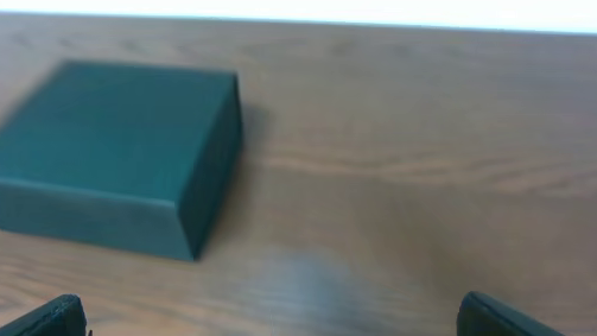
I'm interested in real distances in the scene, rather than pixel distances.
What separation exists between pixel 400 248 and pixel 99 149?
0.276 metres

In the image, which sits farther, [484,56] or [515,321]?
[484,56]

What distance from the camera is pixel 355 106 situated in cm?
49.8

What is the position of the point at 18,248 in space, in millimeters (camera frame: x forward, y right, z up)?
(334, -262, -75)

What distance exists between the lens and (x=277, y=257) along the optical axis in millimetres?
341

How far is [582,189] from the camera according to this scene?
410mm

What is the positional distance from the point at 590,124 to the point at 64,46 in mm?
737

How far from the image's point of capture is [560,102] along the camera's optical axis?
0.513 meters

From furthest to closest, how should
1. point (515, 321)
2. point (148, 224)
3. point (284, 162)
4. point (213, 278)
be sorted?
point (284, 162) → point (213, 278) → point (148, 224) → point (515, 321)

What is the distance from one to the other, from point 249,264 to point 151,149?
13.0 centimetres

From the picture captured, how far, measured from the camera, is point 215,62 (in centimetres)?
56.2

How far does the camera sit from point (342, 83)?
0.531 meters

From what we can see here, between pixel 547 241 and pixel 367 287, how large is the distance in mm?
176

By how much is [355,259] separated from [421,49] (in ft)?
1.266

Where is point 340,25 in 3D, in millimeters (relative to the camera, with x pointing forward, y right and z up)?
(646, 66, 233)

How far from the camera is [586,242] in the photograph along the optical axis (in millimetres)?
365

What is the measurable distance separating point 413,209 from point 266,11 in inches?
17.77

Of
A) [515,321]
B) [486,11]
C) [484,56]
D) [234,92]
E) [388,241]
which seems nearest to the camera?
[515,321]

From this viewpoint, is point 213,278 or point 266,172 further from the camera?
point 266,172

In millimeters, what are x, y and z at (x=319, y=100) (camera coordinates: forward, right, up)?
(504, 26, 87)

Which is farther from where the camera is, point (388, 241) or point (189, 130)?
point (388, 241)

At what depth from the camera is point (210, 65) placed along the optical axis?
0.557 metres

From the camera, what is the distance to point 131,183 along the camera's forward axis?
28.4 cm
